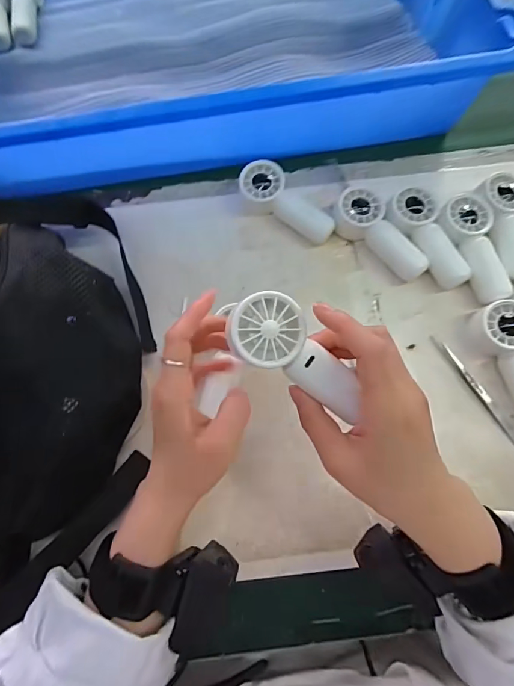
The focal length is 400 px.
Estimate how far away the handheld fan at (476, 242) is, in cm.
39.8
